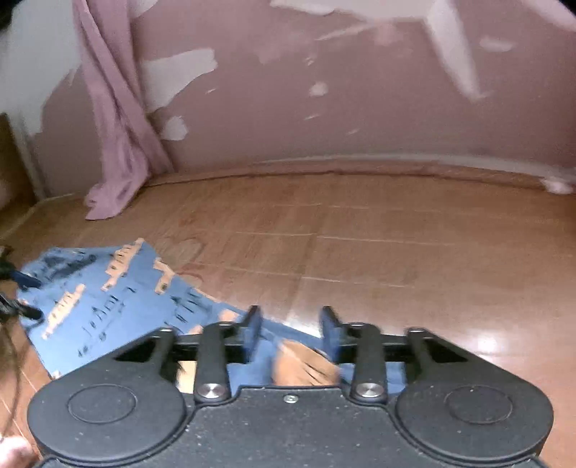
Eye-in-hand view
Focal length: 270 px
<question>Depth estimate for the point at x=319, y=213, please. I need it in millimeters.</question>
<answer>roughly 359 millimeters</answer>
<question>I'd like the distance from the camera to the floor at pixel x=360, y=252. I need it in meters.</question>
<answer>roughly 0.290 meters</answer>
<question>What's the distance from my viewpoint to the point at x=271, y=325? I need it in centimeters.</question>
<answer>roughly 23.1 centimeters</answer>
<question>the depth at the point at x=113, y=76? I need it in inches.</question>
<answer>roughly 16.5 inches</answer>
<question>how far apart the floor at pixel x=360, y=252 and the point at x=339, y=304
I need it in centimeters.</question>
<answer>roughly 7.4 centimeters</answer>
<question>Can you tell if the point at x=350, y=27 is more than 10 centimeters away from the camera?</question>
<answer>yes</answer>
